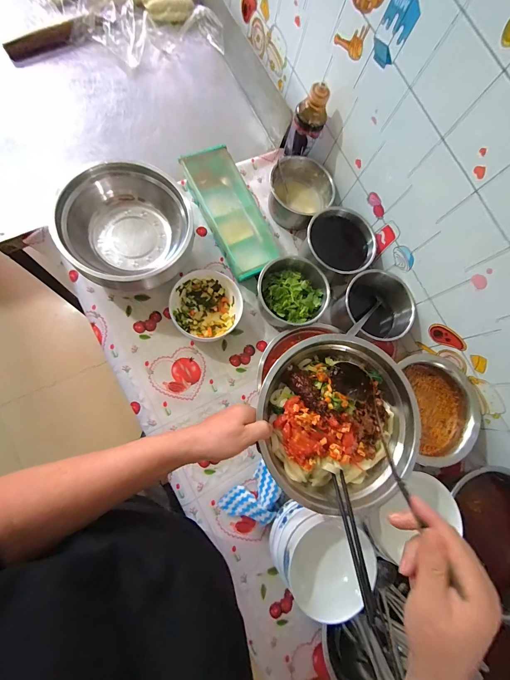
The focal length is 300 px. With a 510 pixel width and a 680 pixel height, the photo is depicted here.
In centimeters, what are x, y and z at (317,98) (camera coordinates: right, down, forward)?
(12.2, -47.2, 59.1)

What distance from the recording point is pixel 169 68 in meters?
0.81

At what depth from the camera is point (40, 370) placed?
125.6 cm

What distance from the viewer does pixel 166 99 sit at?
778 millimetres

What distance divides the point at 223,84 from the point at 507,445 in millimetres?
1120

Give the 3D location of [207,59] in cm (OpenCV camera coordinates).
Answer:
(-13.2, -78.2, 84.4)

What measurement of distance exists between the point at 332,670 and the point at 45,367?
1.33 meters

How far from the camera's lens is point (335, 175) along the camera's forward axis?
0.71m

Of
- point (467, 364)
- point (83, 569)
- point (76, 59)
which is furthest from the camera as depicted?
point (76, 59)

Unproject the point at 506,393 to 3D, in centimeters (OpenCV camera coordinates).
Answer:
(47.1, 10.0, 56.8)

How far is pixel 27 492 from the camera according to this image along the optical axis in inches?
11.51

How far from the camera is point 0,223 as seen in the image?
2.109ft

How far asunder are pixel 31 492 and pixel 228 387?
1.280 feet

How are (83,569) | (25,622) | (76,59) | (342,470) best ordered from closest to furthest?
(25,622) < (83,569) < (342,470) < (76,59)

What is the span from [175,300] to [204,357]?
13.6 cm

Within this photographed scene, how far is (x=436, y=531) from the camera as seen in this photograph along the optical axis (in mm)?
262

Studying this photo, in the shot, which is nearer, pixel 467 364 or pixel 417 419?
pixel 417 419

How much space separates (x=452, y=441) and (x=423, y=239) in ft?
1.35

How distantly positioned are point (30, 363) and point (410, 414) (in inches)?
55.16

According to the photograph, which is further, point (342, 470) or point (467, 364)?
point (467, 364)

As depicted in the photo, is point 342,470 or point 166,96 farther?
point 166,96

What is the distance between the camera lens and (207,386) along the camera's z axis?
2.099 ft

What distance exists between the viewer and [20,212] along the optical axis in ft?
2.16
